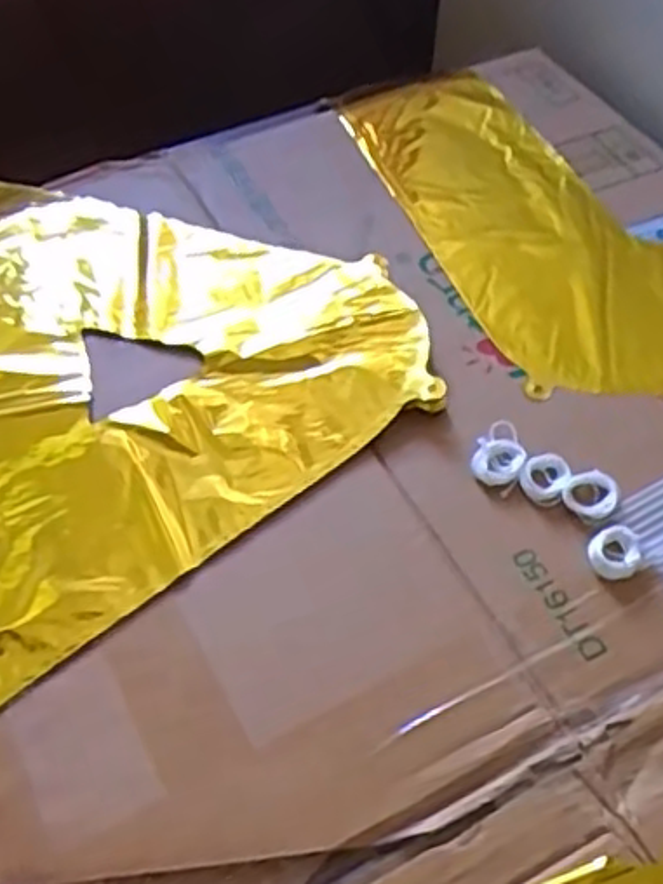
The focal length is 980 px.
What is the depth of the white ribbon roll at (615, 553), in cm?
48.5
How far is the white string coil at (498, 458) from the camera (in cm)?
51.9
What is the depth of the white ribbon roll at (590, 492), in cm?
50.5
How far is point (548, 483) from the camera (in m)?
0.51
